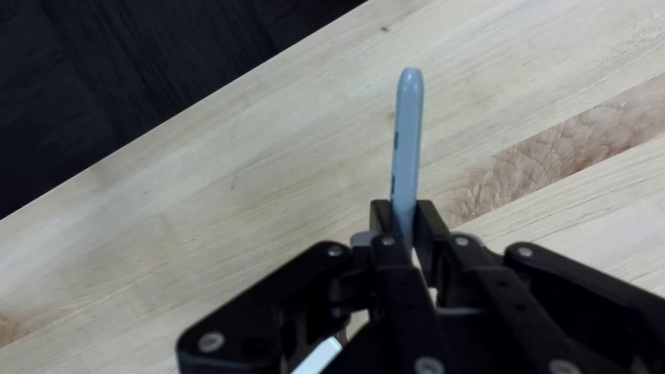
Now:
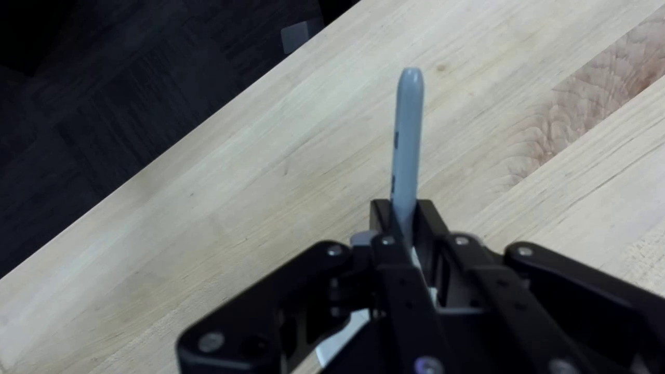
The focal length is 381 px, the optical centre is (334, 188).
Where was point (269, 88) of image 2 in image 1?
[223, 104]
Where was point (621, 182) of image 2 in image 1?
hidden
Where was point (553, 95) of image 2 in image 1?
[491, 161]
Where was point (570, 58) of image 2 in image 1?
[517, 128]
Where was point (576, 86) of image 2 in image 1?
[515, 157]
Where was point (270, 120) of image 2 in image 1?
[221, 136]
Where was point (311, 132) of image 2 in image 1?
[260, 155]
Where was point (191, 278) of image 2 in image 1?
[144, 262]
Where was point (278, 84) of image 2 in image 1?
[232, 102]
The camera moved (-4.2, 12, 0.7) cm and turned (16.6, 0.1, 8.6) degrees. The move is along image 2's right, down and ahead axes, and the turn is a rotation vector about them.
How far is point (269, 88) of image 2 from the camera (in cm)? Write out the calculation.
Match in image 1: (223, 104)
Lens distortion: small
With the camera's turn undone = (223, 104) rotated by (-16.6, -0.1, -8.6) degrees = (221, 233)
Shift in y = 233 - 88 = 145 px
Pixels from centre = 233 - 188 = 45 px
Depth = (focal length * move down - pixels from centre * move ahead) / shift = (381 * 12 - 45 * 0.7) / 145 = (4572 - 31.5) / 145 = 4540.5 / 145 = 31.3 cm
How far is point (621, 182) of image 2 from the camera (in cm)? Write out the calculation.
Match in image 1: hidden, so can't triangulate
Depth by eye ≈ 28.6 cm
